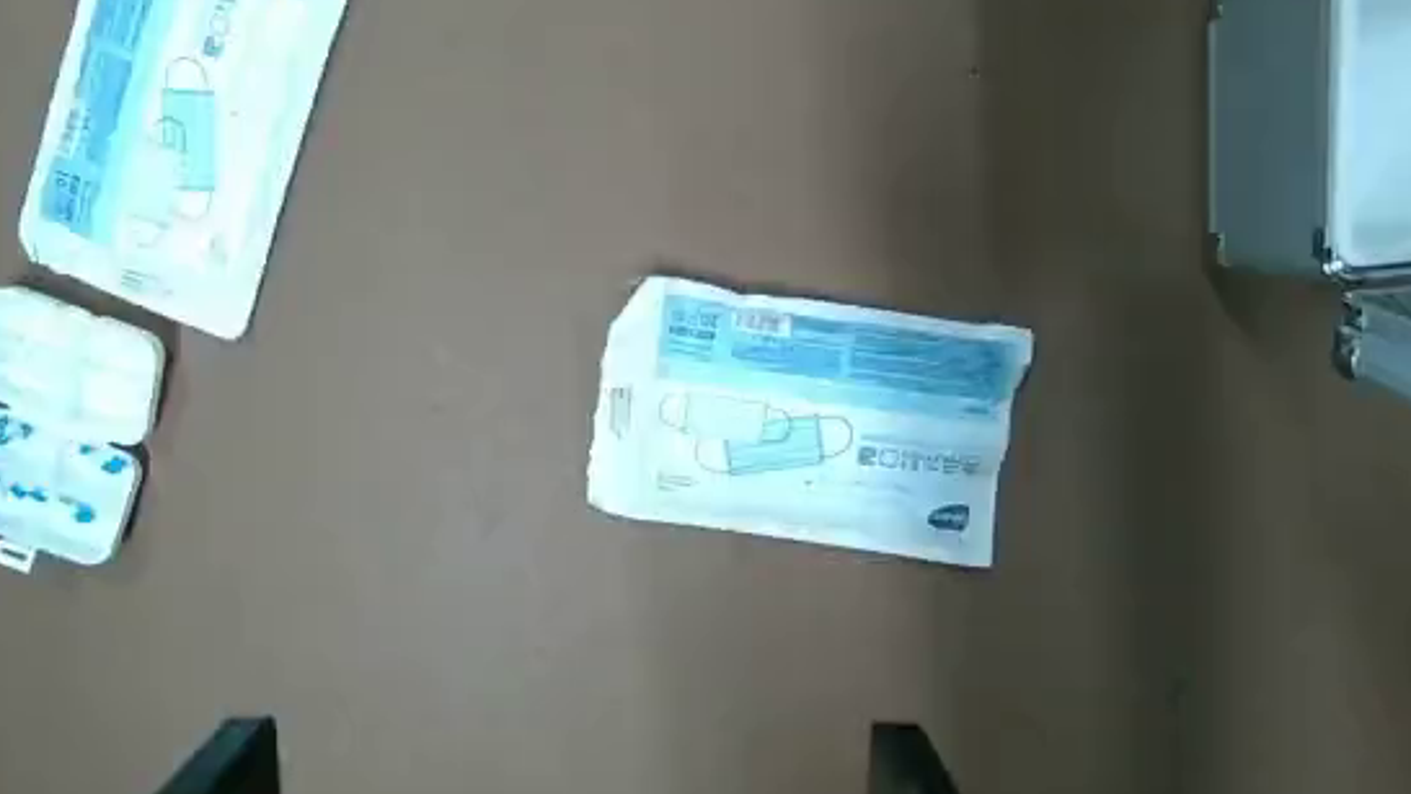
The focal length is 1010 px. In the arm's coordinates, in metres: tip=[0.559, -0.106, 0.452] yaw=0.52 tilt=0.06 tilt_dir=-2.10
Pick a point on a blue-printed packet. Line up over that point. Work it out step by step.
Blue-printed packet: at (820, 422)
Where the gripper would land: (666, 384)
Error right in the picture ≈ 0.090 m
Error up in the picture ≈ -0.023 m
Picture right, in the arm's axes = (cos(yaw), sin(yaw)) = (cos(0.52), sin(0.52)) = (0.868, 0.497)
Picture up, in the arm's axes = (-sin(yaw), cos(yaw)) = (-0.497, 0.868)
Move = error right × picture right + error up × picture up = 0.090 × (0.868, 0.497) + (-0.023) × (-0.497, 0.868) = (0.090, 0.025) m
New position = tip + move = (0.559, -0.106) + (0.090, 0.025) = (0.649, -0.081) m
Distance to move = √(0.090² + 0.025²) = 0.093 m
Lined up before the move (within 0.02 m)? 0.093 ≥ 0.02, so no
